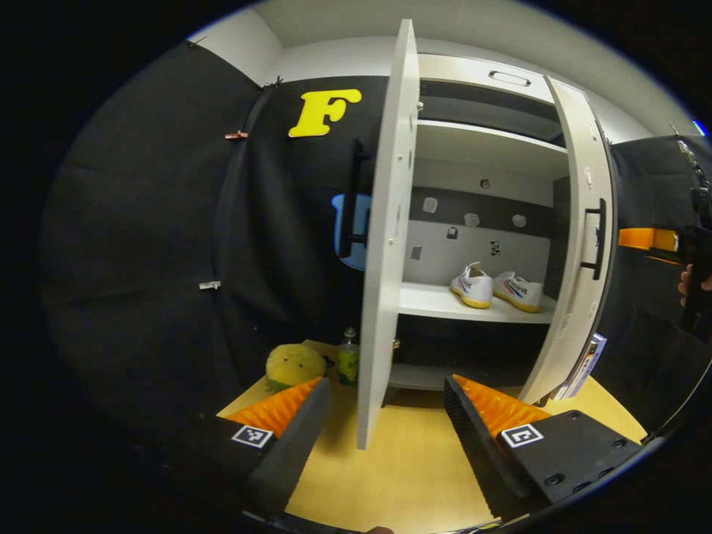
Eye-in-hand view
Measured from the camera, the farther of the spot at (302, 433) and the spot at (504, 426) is the spot at (302, 433).
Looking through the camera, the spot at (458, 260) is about 67 cm away.
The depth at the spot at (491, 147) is 46 cm.
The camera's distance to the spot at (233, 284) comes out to 90 cm.
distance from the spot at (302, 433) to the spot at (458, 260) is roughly 69 cm
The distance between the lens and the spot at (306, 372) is 56 cm.
